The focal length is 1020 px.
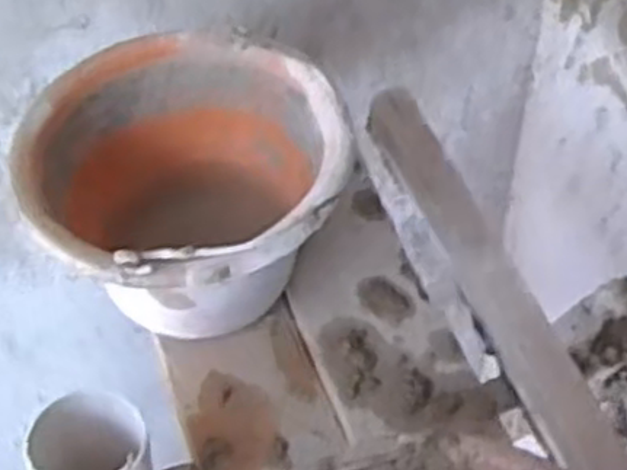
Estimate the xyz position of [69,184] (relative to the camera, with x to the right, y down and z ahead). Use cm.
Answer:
(-20.2, -4.2, 83.3)

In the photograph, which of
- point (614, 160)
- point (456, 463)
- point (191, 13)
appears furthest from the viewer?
point (614, 160)

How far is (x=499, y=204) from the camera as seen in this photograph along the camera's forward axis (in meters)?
1.36

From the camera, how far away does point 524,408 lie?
33.84 inches

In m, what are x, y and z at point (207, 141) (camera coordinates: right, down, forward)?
(-0.093, -0.081, 0.883)

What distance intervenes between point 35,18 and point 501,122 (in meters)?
0.59

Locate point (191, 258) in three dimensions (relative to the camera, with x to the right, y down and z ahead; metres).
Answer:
(-0.083, 0.016, 0.683)

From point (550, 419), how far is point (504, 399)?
0.224 ft

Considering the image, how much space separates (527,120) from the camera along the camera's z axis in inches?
49.32

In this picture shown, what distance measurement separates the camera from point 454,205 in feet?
3.10

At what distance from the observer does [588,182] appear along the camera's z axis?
3.847ft

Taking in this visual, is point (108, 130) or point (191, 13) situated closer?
point (108, 130)

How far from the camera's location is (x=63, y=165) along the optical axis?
82.5 centimetres

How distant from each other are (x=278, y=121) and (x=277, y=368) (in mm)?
212

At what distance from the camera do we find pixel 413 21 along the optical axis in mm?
1093

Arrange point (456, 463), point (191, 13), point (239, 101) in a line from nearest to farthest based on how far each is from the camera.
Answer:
point (456, 463), point (239, 101), point (191, 13)

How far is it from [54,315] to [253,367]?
1.691 feet

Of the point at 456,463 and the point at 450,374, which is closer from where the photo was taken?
the point at 456,463

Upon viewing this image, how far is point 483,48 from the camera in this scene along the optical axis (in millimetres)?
1157

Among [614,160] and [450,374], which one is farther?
[614,160]

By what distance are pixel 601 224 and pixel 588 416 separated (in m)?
0.41

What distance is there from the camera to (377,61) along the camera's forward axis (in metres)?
1.11

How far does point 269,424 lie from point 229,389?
4.7 centimetres
